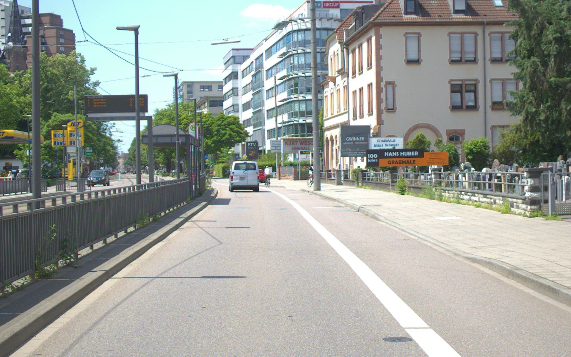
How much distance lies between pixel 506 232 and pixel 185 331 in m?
14.2

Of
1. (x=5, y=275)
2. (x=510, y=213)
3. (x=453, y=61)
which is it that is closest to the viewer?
(x=5, y=275)

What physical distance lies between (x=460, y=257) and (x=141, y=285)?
21.8ft

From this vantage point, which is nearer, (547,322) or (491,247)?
(547,322)

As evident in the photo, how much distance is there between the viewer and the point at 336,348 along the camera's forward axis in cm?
830

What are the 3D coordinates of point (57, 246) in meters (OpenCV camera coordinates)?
(-2.93, 0.92, 13.24)

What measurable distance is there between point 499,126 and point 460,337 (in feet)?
214

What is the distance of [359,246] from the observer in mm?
19671

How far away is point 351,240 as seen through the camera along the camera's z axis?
21.5 meters

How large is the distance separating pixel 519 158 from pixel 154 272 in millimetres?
48906

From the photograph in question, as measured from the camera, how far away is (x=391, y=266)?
15.6 metres

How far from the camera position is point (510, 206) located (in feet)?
87.9

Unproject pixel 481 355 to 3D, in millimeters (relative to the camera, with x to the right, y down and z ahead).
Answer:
(1566, 1417, 8062)

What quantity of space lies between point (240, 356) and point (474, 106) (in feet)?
218

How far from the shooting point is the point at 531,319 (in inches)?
392

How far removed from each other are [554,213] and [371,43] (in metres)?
54.2

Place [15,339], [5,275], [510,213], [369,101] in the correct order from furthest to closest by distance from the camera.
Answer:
1. [369,101]
2. [510,213]
3. [5,275]
4. [15,339]

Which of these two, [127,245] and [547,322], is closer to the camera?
[547,322]

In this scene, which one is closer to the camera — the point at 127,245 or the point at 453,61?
the point at 127,245

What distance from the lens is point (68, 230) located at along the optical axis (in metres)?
13.9

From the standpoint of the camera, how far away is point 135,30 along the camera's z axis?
23848mm

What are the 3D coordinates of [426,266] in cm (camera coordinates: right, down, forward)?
(218, 139, 1552)

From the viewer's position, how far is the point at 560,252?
16549 mm
